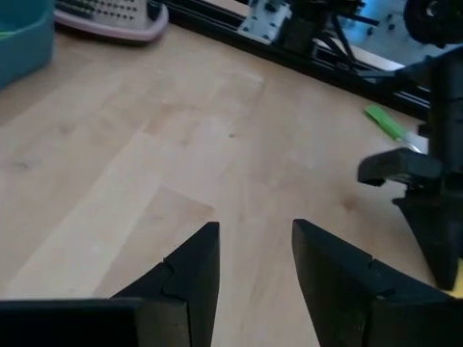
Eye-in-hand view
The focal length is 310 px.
Input: how far away is the green strip located at (x=387, y=122) from the camera in this shot
No need to be exact. Answer in a sentence.
Output: The range from the camera to the green strip located at (x=387, y=122) is 40 cm.
Input: Is the green strip located at (x=387, y=122) on the gripper's right or left side? Answer in a sentence.
Output: In this image, the green strip located at (x=387, y=122) sits on the gripper's right.
